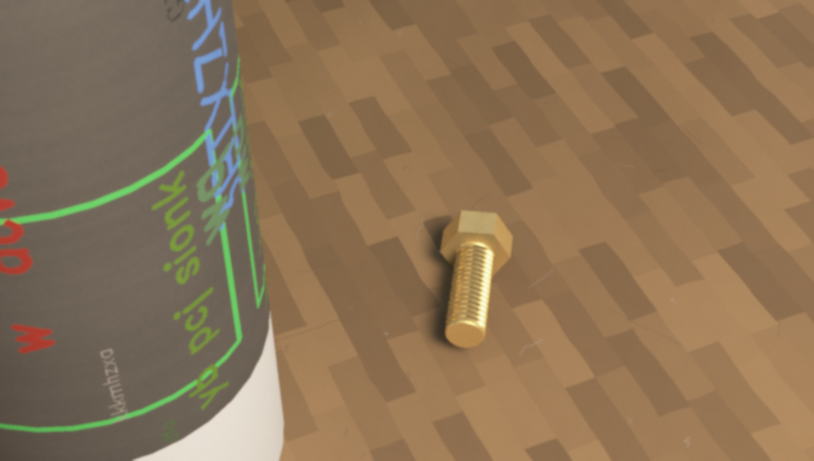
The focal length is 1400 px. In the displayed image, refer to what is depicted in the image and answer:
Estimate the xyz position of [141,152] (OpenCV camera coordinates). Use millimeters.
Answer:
(-43, -13, 228)

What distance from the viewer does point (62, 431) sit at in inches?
10.41

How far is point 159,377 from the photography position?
0.26m

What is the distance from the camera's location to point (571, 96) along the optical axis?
16.36 inches

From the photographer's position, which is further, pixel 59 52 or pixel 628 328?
pixel 628 328

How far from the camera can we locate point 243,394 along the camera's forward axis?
28.9 centimetres

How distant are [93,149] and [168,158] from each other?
0.61 inches

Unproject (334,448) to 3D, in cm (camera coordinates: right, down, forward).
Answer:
(-1.7, 5.0, 32.6)

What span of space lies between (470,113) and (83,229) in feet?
0.65

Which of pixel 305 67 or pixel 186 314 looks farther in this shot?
pixel 305 67

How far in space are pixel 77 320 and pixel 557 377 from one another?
13.5cm

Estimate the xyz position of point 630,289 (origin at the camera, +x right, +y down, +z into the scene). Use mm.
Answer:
(57, 15, 360)

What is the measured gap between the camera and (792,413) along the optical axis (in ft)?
1.09

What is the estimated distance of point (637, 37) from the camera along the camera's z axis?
0.43m

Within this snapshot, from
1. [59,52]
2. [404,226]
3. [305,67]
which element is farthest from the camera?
[305,67]

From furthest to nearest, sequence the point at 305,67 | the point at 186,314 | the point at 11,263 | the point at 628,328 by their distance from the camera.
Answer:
the point at 305,67, the point at 628,328, the point at 186,314, the point at 11,263

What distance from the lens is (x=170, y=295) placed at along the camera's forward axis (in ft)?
0.83

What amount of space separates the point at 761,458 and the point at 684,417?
0.065ft

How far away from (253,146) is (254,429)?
0.399ft

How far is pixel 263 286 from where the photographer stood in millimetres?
289

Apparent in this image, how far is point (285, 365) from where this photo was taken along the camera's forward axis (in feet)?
1.13

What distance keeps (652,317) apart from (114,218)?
0.541ft

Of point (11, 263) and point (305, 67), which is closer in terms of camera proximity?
point (11, 263)
